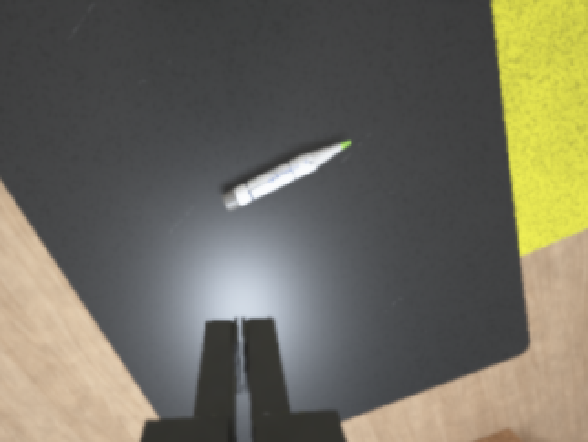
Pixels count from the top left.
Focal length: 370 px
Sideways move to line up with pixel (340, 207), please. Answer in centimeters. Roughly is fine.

10 cm right.

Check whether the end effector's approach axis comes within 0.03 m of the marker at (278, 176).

No.

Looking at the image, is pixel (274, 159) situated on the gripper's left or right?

Right.

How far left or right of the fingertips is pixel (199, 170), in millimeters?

32 mm left.

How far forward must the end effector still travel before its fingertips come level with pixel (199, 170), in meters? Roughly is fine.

About 0.20 m.

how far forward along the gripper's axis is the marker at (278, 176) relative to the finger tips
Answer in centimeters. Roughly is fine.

About 19 cm.

